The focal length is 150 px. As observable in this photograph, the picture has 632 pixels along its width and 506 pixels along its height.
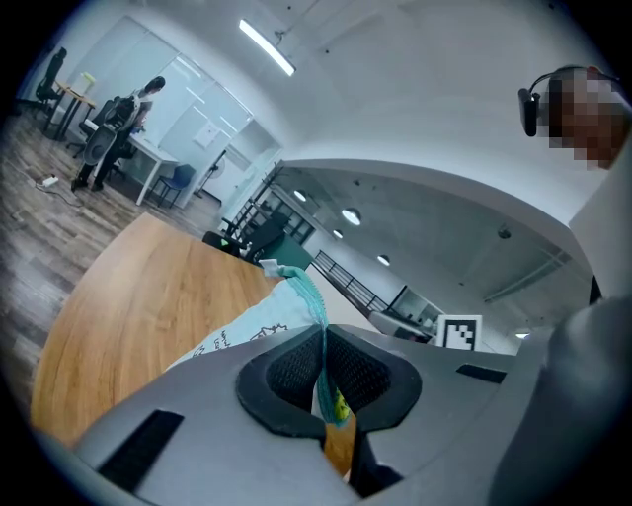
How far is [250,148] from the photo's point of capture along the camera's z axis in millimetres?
4364

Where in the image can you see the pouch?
(247,331)

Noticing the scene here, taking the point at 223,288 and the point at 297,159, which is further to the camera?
the point at 297,159

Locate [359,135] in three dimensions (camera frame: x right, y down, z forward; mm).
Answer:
(564, -1697, 1808)

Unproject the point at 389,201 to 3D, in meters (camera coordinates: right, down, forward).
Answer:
(1.940, -1.464, 3.894)

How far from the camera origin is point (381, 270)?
6.789 m

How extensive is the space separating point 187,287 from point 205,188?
20.705 ft

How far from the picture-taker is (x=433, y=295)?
19.173 ft

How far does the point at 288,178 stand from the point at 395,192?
14.391 feet

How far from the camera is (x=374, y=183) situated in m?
3.629

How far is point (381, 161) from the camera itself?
1.326 m

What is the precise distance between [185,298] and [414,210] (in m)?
4.505

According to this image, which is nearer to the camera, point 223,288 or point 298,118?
point 223,288

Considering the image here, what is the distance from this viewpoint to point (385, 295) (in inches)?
253.76

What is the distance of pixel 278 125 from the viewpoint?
266.0cm

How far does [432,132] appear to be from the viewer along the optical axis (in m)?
1.114

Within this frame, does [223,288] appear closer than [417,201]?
Yes

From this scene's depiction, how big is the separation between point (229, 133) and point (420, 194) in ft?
14.085
